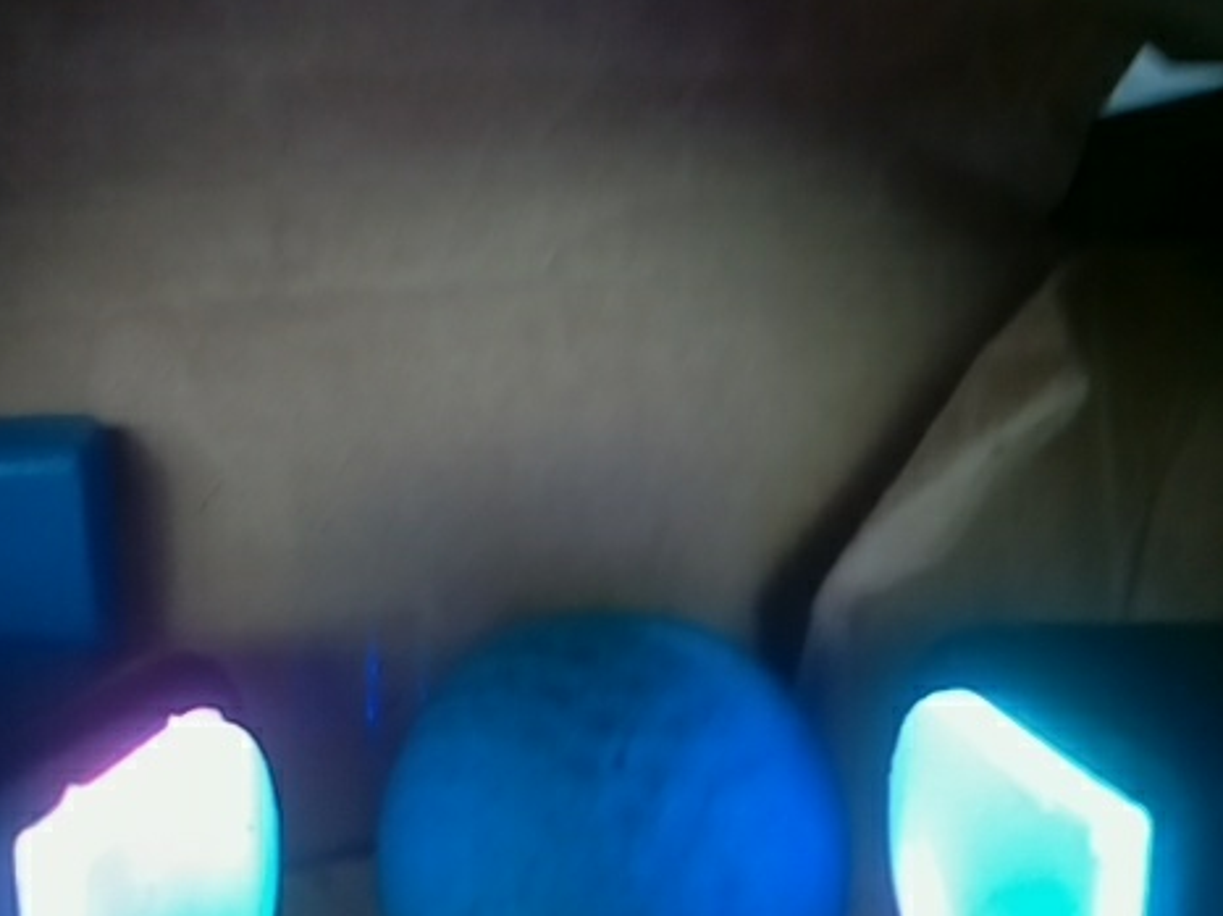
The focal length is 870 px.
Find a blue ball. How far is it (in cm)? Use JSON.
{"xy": [612, 835], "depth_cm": 6.3}
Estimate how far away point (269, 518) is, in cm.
8.7
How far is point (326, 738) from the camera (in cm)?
8.7
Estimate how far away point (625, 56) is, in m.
0.091
